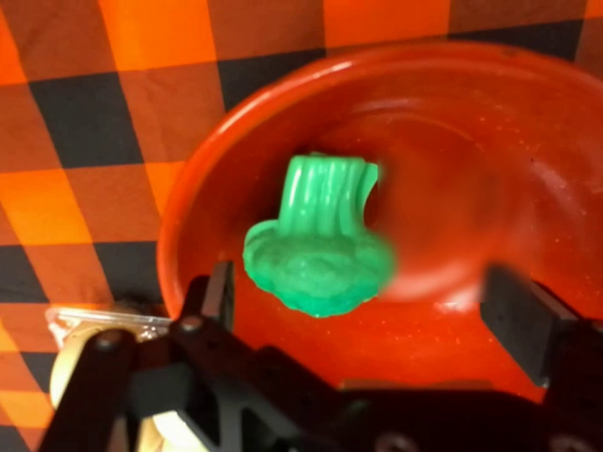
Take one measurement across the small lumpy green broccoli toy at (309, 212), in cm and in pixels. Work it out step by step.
Physical size ~ 5.8 cm
Edges: (300, 156), (328, 316)
Size in pixels = sqrt((328 - 300)**2 + (316 - 156)**2) = 162 px
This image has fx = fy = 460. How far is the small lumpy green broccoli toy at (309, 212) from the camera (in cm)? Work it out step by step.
Depth = focal length * physical size / size in pixels = 460 * 5.8 / 162 = 16.5 cm
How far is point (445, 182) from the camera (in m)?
0.178
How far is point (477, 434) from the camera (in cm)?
8.5
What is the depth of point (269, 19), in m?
0.160
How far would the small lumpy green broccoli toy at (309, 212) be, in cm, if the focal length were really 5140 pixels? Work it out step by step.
Depth = focal length * physical size / size in pixels = 5140 * 5.8 / 162 = 184.0 cm
